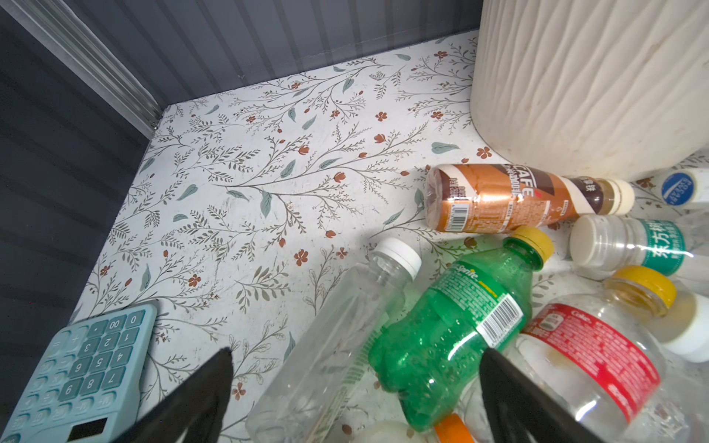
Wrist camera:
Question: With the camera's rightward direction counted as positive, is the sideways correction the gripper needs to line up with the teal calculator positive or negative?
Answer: negative

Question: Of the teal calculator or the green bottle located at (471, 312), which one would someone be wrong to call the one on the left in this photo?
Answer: the green bottle

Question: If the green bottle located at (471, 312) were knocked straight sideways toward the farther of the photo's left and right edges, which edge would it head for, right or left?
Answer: left

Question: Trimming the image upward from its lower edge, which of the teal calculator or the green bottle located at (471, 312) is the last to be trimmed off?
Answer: the green bottle

